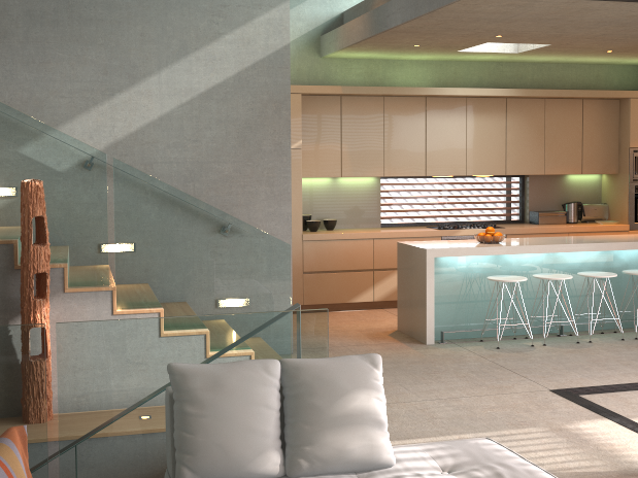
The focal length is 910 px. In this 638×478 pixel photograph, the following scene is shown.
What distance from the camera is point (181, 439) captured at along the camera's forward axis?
149 inches

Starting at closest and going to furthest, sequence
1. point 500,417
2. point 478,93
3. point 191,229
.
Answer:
point 500,417 → point 191,229 → point 478,93

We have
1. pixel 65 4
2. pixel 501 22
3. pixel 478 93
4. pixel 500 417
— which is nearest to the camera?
pixel 500 417

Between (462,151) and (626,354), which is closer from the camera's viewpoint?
(626,354)

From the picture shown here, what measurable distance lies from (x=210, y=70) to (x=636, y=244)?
4531mm

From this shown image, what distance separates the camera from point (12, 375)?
4.28 metres

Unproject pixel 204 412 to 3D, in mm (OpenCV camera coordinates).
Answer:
(-473, 717, 3800)

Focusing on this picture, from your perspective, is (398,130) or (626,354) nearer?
(626,354)

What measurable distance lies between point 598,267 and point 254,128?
3794mm

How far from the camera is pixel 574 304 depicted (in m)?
9.11

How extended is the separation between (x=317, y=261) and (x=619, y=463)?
5.50 m

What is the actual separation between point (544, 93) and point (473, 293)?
10.9 feet

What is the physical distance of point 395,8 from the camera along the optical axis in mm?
8224

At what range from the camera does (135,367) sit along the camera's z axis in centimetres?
443

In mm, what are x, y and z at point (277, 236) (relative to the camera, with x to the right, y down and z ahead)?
(-365, -25, 8094)

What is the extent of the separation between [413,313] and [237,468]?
17.0 ft

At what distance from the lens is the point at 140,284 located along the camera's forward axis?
21.3 feet

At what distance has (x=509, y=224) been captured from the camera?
11.6m

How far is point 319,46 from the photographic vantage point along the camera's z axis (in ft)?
35.3

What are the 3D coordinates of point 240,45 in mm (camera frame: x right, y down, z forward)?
(-680, -1680, 7872)

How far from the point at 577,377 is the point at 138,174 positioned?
12.3 ft

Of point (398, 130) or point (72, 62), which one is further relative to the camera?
point (398, 130)

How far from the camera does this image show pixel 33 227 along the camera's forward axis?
6.29m
